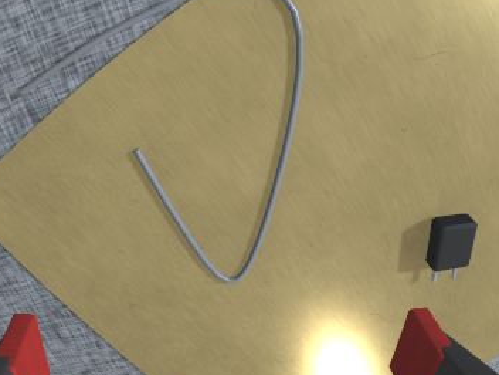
[request] How far must I push the gripper forward so the fingertips line up with the plug at pixel (450, 243)?
Options: 30.0 cm | 18.3 cm
[reply] 18.3 cm
[request] wrist view, how much up or down to line the jaws with the spot at pixel (386, 350)?
Options: 20.7 cm up | 20.7 cm down
[reply] 20.7 cm down
[request] I need the approach-axis distance from the fingertips to the spot at pixel (386, 350).
Options: 20.7 cm | 32.1 cm
[reply] 20.7 cm
